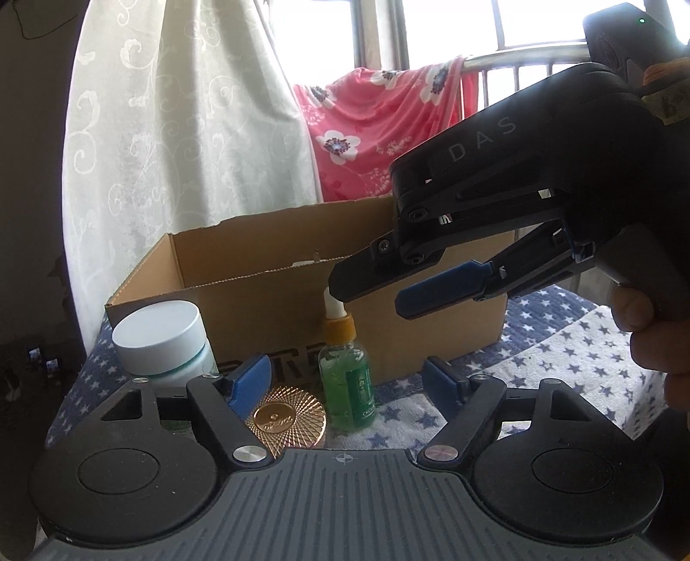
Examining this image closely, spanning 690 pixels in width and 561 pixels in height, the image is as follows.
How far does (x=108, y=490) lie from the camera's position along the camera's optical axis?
1.57 inches

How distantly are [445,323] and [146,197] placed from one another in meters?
0.588

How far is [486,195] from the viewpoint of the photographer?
0.284 ft

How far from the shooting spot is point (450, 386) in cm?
9.7

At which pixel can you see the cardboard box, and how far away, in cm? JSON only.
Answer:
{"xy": [277, 297], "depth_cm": 17.5}

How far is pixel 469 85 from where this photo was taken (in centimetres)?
100.2

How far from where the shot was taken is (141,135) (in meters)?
0.474

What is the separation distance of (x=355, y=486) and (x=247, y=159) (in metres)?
1.101

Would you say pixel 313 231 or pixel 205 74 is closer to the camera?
pixel 313 231

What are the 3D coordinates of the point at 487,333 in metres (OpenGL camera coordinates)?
(0.115, -0.039, -0.242)

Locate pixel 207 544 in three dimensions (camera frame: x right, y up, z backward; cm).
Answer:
(-2.2, -4.1, -3.6)

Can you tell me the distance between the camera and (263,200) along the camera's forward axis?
1.078m

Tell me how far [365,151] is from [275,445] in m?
1.367

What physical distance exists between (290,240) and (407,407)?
0.810 feet

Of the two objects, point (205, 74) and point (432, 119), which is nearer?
point (205, 74)

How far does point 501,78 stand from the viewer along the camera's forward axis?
872 mm

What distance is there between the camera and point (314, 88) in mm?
1455

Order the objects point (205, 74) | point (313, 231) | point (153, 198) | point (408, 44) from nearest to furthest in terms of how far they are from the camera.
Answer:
1. point (313, 231)
2. point (153, 198)
3. point (205, 74)
4. point (408, 44)
